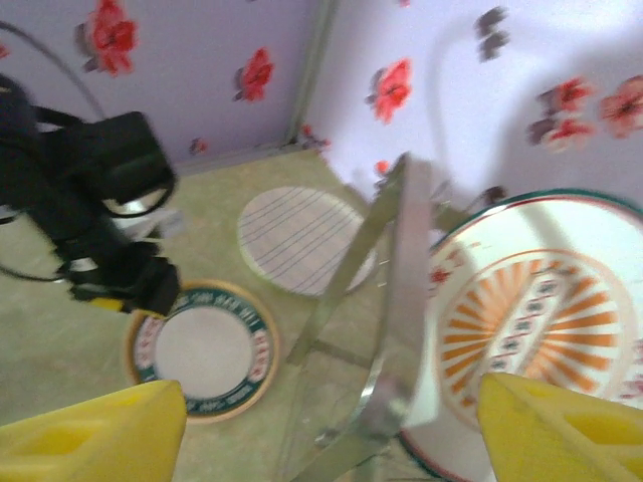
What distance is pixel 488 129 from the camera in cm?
59.1

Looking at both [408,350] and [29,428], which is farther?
[408,350]

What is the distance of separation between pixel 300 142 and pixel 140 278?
0.649m

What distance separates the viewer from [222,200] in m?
0.741

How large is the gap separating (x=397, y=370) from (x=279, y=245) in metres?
0.542

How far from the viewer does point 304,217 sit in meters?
0.751

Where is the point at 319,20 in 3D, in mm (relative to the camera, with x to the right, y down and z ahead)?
(-8, -425, 746)

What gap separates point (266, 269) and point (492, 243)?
0.440 metres

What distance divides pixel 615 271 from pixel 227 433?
462 millimetres

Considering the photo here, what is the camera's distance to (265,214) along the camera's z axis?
28.55 inches

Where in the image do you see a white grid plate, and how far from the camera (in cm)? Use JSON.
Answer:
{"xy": [296, 236], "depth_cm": 71.7}

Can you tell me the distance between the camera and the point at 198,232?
67.7 centimetres

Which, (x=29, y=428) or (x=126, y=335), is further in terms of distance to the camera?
(x=126, y=335)

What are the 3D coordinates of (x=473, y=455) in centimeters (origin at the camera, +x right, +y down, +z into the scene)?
(7.3, 10.4, 18.9)

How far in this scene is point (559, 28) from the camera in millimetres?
484

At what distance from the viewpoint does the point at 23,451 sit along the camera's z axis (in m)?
0.064

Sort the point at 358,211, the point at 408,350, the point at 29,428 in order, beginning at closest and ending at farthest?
the point at 29,428 → the point at 408,350 → the point at 358,211

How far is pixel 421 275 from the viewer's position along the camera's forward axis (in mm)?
193
